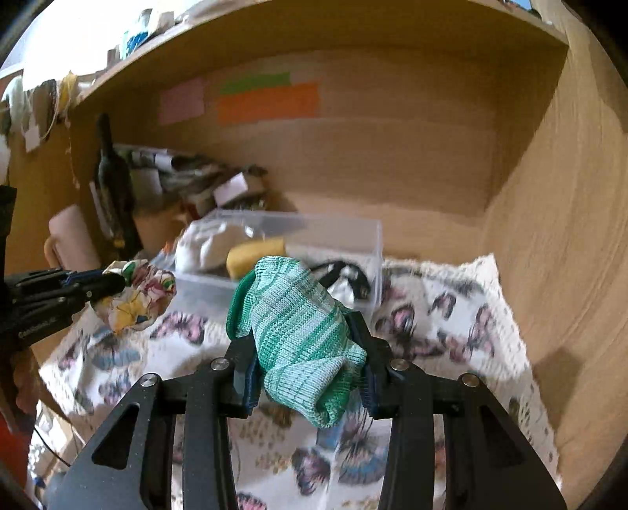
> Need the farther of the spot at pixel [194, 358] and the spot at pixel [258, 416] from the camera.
spot at pixel [194, 358]
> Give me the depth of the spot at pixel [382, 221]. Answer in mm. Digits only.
434
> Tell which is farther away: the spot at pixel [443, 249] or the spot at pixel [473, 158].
spot at pixel [443, 249]
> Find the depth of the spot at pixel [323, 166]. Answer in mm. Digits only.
411
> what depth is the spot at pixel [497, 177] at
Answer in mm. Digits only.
290
